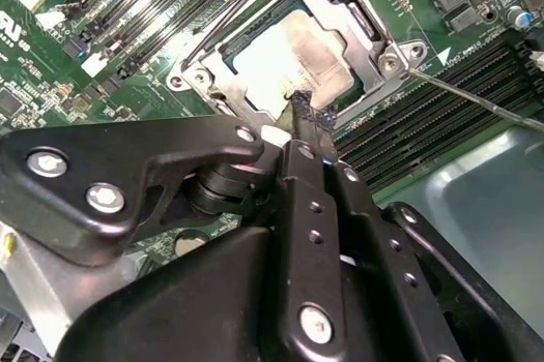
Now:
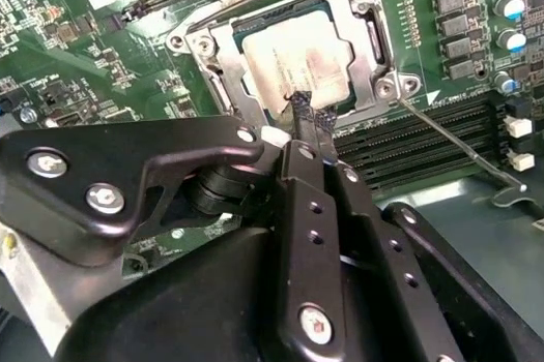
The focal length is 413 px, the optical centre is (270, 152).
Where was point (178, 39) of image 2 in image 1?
[177, 79]
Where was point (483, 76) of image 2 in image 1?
[492, 18]
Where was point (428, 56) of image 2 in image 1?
[425, 16]
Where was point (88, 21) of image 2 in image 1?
[95, 87]
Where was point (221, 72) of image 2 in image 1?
[224, 97]
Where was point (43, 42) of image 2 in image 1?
[65, 118]
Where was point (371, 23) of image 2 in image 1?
[352, 4]
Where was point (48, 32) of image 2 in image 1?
[66, 108]
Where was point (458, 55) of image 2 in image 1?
[455, 5]
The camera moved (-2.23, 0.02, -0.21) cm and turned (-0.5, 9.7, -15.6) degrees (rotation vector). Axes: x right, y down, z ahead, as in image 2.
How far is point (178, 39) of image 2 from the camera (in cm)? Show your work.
Match in image 1: (177, 79)
Lens distortion: small
Corrected for the turn = (177, 79) rotated by (0.5, -9.7, 15.6) degrees = (126, 38)
Shift in x = 126 − 178 = -52 px
Pixels from centre = 126 − 270 = -144 px
Depth = (focal length × move right − pixels from centre × move ahead) ÷ shift = (413 × (-2.23) − (-144) × (-0.21)) ÷ (-52) = (-920.99 − 30.24) ÷ (-52) = -951.23 ÷ (-52) = 18.3 cm
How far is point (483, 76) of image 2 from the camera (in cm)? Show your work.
Match in image 1: (492, 18)
Lens distortion: small
Corrected for the turn = (492, 18) rotated by (0.5, -9.7, 15.6) degrees = (435, 75)
Shift in x = 435 − 483 = -48 px
Pixels from centre = 435 − 270 = 165 px
Depth = (focal length × move right − pixels from centre × move ahead) ÷ shift = (413 × (-2.23) − 165 × (-0.21)) ÷ (-48) = (-920.99 − (-34.65)) ÷ (-48) = -886.34 ÷ (-48) = 18.5 cm
